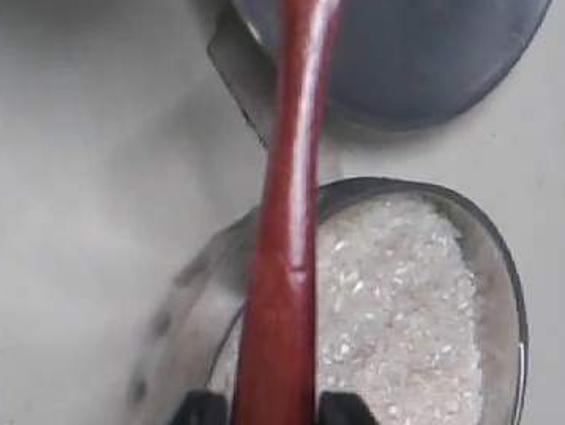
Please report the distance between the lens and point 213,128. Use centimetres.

About 24.5 centimetres

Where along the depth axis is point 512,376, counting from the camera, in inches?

About 10.3 inches

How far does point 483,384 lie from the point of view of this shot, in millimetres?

About 266 millimetres

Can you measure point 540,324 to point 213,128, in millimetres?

About 225 millimetres

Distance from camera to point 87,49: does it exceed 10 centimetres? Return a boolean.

True

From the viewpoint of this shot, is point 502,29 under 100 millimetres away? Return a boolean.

False

